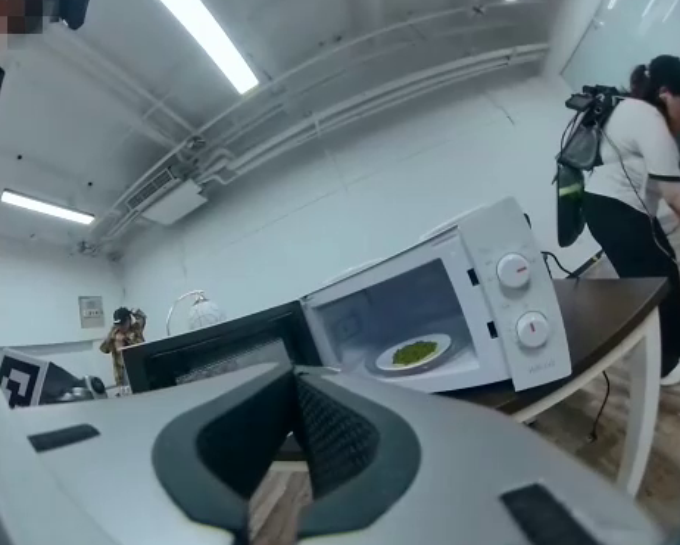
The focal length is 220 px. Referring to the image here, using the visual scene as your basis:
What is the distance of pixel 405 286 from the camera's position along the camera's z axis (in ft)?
2.08

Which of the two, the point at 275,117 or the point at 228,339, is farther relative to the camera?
the point at 275,117

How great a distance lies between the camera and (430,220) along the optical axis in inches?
95.59

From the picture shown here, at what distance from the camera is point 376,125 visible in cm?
252.5

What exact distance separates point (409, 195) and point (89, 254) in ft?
17.10

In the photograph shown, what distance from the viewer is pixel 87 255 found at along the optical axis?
2389 millimetres

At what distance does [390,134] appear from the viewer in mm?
2503

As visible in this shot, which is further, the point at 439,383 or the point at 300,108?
the point at 300,108

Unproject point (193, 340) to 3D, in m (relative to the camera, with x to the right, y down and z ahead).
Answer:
(-0.234, 0.118, 0.308)

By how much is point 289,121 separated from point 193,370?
9.472ft

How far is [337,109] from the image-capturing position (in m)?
2.10

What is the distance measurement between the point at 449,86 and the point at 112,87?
13.197 ft

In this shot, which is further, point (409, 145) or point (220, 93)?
point (409, 145)

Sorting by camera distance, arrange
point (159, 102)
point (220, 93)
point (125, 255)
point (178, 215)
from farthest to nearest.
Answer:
point (125, 255) > point (178, 215) > point (220, 93) > point (159, 102)

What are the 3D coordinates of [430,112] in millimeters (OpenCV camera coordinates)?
(1246, -1986, 2432)

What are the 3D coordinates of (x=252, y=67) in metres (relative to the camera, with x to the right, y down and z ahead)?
(-0.621, -1.644, 1.256)

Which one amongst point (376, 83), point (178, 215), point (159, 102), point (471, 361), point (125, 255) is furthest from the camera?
point (125, 255)

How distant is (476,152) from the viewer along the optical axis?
2354 mm

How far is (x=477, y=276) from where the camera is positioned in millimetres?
300

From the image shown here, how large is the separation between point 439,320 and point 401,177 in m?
2.30

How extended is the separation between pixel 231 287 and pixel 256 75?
247.6 cm

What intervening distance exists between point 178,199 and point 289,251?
1.69 metres

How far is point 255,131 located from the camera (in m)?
2.35
